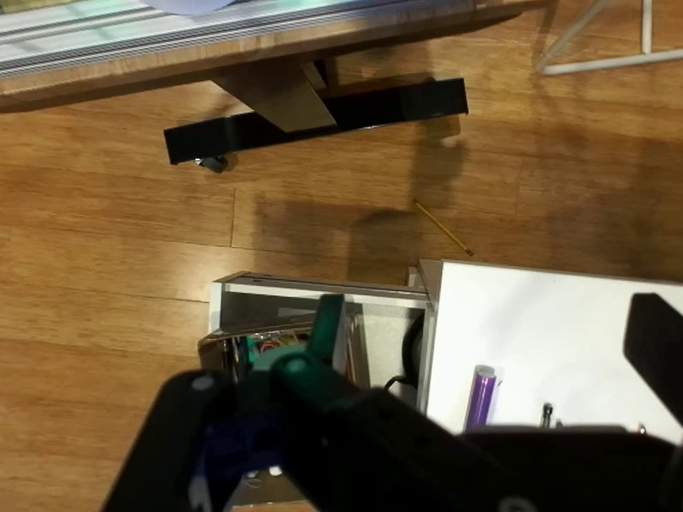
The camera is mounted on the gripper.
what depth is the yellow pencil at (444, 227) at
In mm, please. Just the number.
1236

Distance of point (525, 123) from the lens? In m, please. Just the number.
1.197

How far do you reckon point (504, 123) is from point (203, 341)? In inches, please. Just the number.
33.9

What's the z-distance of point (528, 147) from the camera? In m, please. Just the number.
1.203

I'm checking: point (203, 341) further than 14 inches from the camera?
Yes

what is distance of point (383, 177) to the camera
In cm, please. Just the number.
124.5

